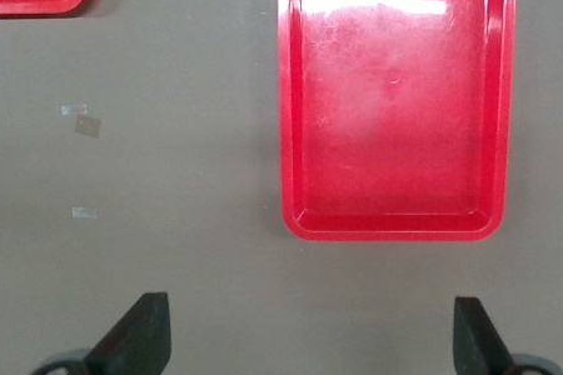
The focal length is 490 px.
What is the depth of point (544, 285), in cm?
62.2
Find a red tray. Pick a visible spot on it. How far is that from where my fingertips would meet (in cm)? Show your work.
Where the fingertips would meet: pixel (316, 306), depth ≈ 16.4 cm
Red tray: pixel (397, 38), depth ≈ 57.1 cm
Forward = object depth - fingertip depth = 57.1 - 16.4 = 40.7 cm
Right of the fingertips ≈ 6.8 cm
Down from the fingertips ≈ -16.9 cm
Total distance = √(forward² + right² + down²) = √(40.7² + 6.8² + (-16.9)²) = 44.6 cm
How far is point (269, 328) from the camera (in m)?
0.635
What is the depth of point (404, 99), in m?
0.583
